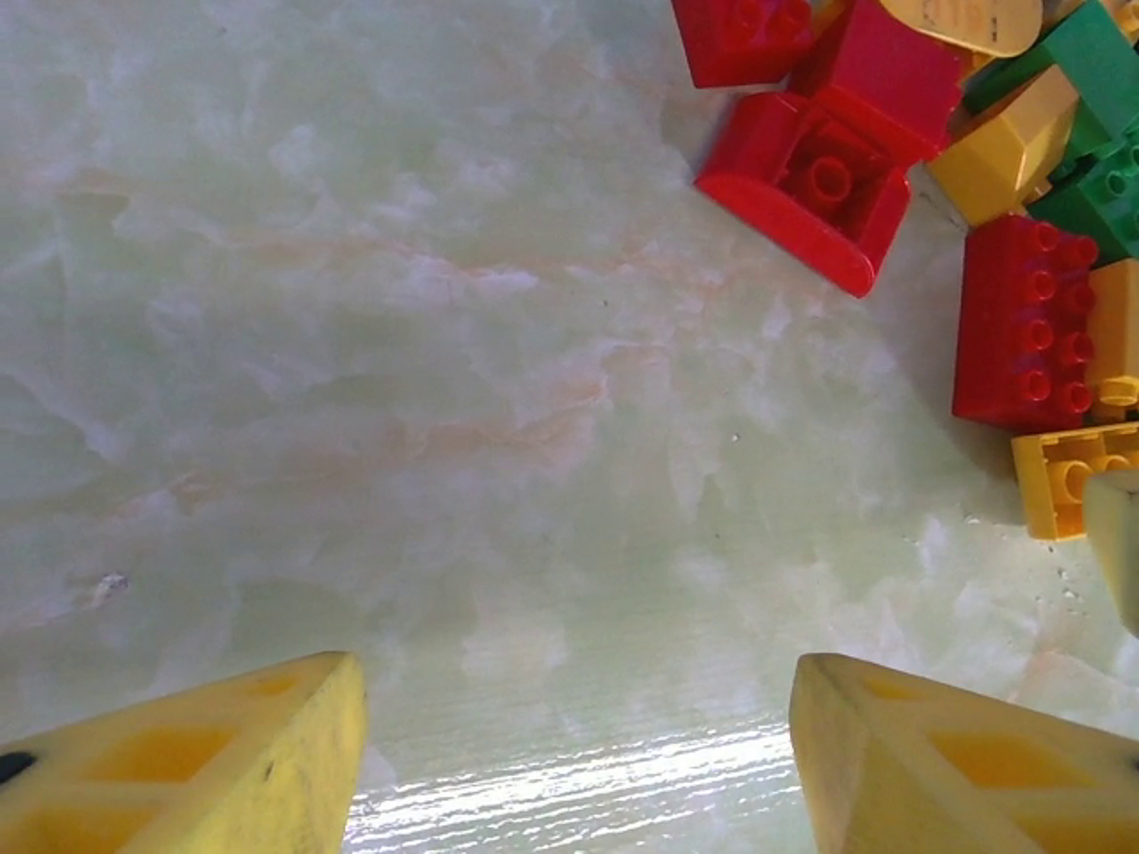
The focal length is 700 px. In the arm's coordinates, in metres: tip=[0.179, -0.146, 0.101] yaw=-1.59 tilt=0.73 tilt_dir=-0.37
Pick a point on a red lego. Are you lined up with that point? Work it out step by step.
Red lego: pixel (1025, 351)
Going straight down, the gripper lands at: (477, 597)
Gap right in the image ≈ 0.160 m
Gap up in the image ≈ 0.072 m
Image right, in the arm's axes = (cos(yaw), sin(yaw)) = (cos(-1.59), sin(-1.59)) = (-0.019, -1.000)
Image up, in the arm's axes = (-sin(yaw), cos(yaw)) = (1.000, -0.019)
Move = gap right × image right + gap up × image up = 0.160 × (-0.019, -1.000) + 0.072 × (1.000, -0.019) = (0.069, -0.161) m
New position = tip + move = (0.179, -0.146) + (0.069, -0.161) = (0.248, -0.307) m
Length of the move = √(0.069² + (-0.161)²) = 0.175 m
Lined up (within 0.02 m)? 0.175 ≥ 0.02, so no
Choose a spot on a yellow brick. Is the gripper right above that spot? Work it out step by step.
Yellow brick: pixel (1006, 152)
Going straight down, the gripper lands at: (477, 597)
Gap right in the image ≈ 0.151 m
Gap up in the image ≈ 0.132 m
Image right, in the arm's axes = (cos(yaw), sin(yaw)) = (cos(-1.59), sin(-1.59)) = (-0.019, -1.000)
Image up, in the arm's axes = (-sin(yaw), cos(yaw)) = (1.000, -0.019)
Move = gap right × image right + gap up × image up = 0.151 × (-0.019, -1.000) + 0.132 × (1.000, -0.019) = (0.129, -0.154) m
New position = tip + move = (0.179, -0.146) + (0.129, -0.154) = (0.308, -0.300) m
Length of the move = √(0.129² + (-0.154)²) = 0.201 m
Lined up (within 0.02 m)? 0.201 ≥ 0.02, so no
